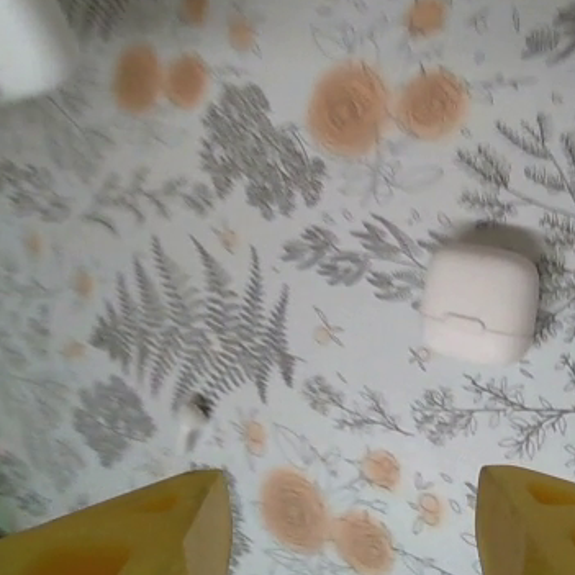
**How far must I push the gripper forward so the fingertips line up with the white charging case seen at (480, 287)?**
0.142m

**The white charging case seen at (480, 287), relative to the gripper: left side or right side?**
right

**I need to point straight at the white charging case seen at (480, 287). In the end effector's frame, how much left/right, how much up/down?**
right: 0.050m / down: 0.041m

